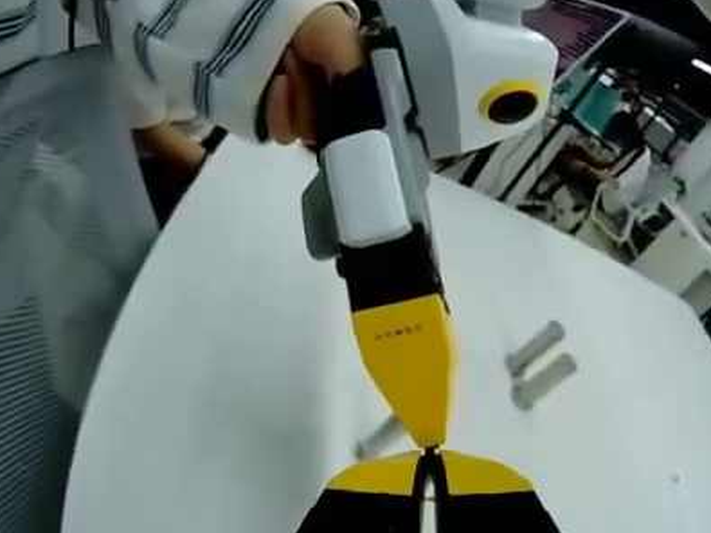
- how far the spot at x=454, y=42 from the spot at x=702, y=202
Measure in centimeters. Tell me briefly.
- Around 583 cm, point to point.
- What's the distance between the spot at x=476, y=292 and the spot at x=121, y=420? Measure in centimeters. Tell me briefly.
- 35 cm
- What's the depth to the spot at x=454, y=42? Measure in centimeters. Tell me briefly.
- Depth: 11 cm.
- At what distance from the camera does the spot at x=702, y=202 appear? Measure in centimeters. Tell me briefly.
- The spot at x=702, y=202 sits about 357 cm away.
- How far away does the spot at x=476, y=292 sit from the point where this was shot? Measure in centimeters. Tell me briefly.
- About 40 cm from the camera.
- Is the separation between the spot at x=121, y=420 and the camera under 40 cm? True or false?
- true
